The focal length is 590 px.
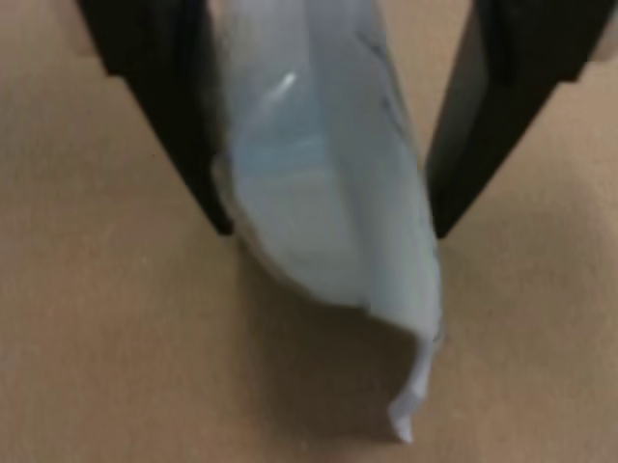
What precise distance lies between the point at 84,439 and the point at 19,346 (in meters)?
0.02

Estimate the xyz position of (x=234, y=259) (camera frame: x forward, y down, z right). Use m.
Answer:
(0.124, 0.006, -0.016)

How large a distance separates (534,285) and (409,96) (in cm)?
5.7

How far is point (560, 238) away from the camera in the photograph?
138mm

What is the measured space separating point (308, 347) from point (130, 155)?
58 mm

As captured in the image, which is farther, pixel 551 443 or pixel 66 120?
pixel 66 120

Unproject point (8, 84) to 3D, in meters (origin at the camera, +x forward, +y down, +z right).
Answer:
(0.137, -0.033, -0.069)

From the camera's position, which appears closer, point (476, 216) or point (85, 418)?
point (85, 418)

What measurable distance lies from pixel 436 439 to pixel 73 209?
0.08 metres

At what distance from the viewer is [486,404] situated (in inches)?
4.54

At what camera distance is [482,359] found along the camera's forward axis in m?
0.12

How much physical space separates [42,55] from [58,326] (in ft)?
0.23

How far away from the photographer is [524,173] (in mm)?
147

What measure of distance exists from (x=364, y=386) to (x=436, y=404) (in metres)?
0.01

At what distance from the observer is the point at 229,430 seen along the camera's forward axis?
0.11 meters

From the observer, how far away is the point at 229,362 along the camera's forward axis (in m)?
0.11

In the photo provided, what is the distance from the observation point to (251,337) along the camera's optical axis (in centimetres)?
11.6

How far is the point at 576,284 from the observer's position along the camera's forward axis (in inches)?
5.21

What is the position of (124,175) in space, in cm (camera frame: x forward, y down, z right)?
(12.9, -1.2, -4.1)

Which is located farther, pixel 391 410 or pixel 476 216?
pixel 476 216

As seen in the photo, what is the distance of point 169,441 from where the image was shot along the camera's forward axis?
0.10 metres
